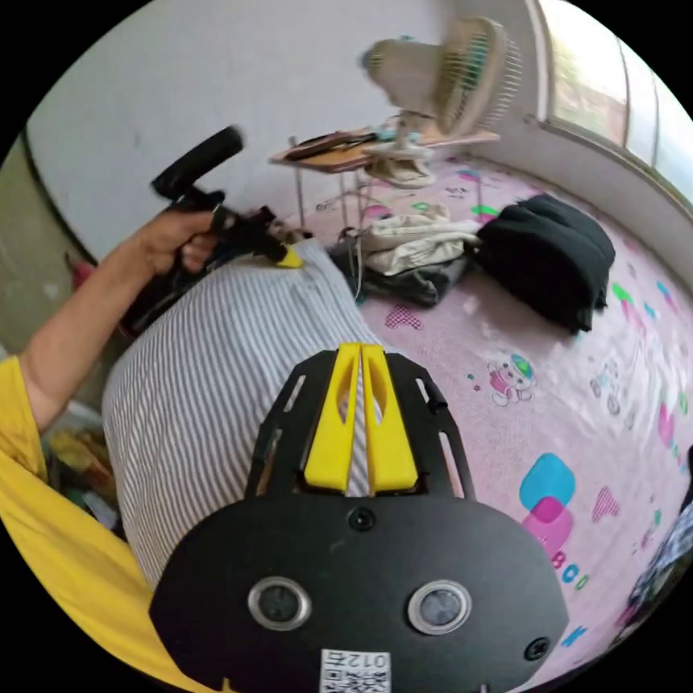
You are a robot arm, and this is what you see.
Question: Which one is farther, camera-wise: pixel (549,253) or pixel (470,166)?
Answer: Pixel (470,166)

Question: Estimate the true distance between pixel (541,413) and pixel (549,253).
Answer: 459 mm

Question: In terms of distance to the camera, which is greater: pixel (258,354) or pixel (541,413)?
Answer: Pixel (541,413)

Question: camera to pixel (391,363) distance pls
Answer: 101 mm

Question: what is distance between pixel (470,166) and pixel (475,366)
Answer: 1911 mm

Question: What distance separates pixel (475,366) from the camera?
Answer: 566 mm

